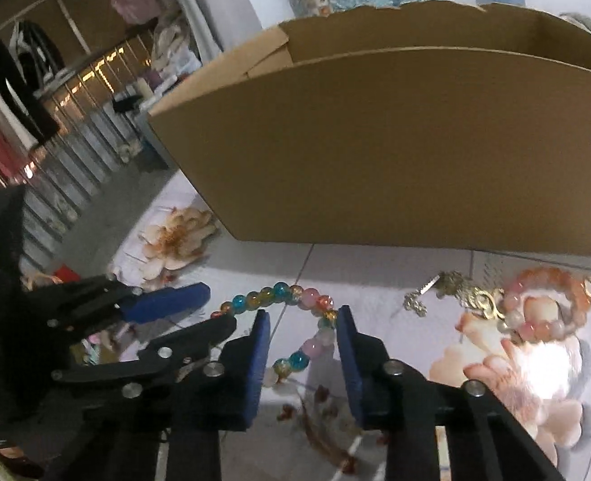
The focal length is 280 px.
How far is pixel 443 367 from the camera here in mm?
107

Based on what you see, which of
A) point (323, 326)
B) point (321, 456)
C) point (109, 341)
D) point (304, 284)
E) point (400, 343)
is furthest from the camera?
point (109, 341)

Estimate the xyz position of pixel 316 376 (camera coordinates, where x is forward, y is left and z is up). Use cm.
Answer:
(12.8, -1.0, -6.8)

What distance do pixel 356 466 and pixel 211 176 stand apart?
0.551 ft

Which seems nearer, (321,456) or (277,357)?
(321,456)

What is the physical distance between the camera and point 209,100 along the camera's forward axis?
0.341 feet

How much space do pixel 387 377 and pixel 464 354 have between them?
0.066m

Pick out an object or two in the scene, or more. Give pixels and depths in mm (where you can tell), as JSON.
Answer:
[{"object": "pink-orange bead bracelet", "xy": [548, 299]}, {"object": "box", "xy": [417, 146], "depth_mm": 95}]

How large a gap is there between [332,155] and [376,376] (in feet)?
0.287

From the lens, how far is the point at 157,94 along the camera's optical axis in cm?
126.8

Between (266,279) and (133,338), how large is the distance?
0.122 m

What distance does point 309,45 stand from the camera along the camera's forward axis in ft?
0.820

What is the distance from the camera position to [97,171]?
75.75 inches

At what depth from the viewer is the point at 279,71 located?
0.280 feet

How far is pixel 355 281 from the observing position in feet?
0.502

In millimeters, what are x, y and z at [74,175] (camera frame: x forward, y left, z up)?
(1743, 1873, 572)

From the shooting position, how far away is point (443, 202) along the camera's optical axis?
11.4 cm

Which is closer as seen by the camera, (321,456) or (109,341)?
(321,456)
